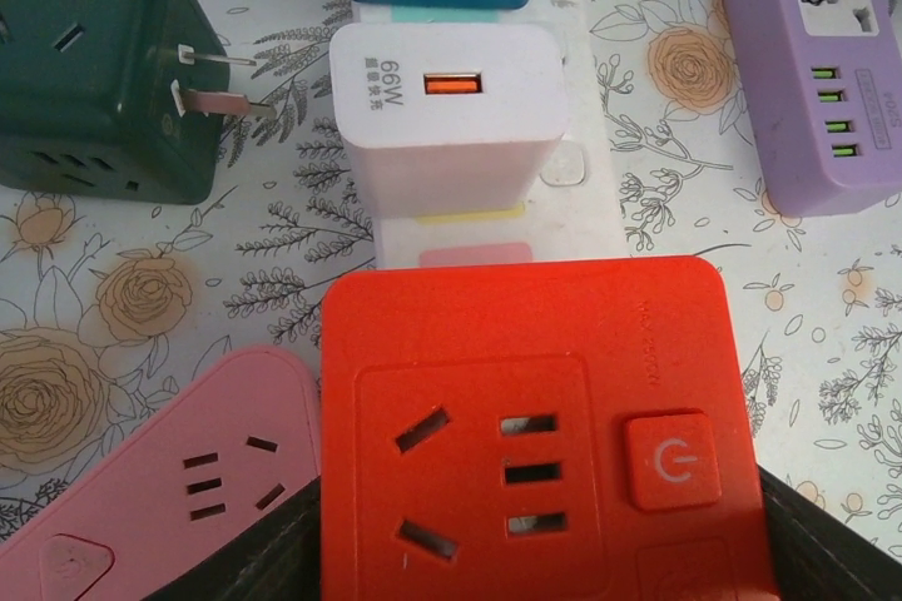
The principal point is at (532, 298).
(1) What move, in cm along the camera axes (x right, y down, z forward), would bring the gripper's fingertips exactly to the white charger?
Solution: (-2.0, -8.0, 2.3)
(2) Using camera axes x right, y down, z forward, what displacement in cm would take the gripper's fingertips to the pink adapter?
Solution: (-8.2, 0.7, 4.1)
